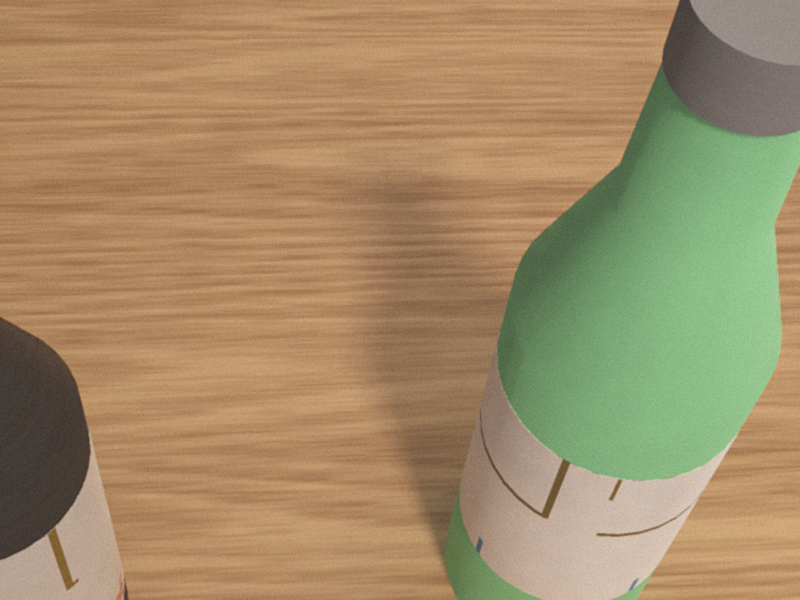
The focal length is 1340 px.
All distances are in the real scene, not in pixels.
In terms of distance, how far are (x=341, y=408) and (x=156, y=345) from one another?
0.065 m

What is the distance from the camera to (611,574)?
13.54 inches

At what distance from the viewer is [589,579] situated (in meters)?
0.345

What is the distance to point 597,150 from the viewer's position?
502mm

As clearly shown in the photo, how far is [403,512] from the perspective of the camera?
0.414 meters

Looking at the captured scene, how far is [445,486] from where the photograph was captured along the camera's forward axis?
0.420m

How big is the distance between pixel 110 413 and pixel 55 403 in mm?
141

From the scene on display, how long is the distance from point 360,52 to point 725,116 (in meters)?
0.314

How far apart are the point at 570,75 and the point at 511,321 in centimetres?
25.1

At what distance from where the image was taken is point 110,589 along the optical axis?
355mm

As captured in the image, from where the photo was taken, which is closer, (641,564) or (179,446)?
(641,564)

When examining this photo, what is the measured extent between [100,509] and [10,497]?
0.163 ft

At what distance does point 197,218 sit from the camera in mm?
470

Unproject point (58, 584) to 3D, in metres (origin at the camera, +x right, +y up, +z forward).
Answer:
(-0.081, -0.068, 0.319)

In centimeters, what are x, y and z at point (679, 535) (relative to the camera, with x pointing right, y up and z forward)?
(8.7, -7.3, 41.7)

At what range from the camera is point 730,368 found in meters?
0.272

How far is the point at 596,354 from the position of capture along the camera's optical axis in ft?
0.893

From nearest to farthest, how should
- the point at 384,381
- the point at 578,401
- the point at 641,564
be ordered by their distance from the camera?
the point at 578,401
the point at 641,564
the point at 384,381

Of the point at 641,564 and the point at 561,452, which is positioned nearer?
the point at 561,452

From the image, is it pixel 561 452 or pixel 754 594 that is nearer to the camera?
pixel 561 452

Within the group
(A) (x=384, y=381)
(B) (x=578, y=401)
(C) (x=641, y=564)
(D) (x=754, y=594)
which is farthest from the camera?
(A) (x=384, y=381)

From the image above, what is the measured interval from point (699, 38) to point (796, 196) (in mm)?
299

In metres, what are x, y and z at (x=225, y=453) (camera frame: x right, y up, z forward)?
(-0.055, -0.048, 0.421)
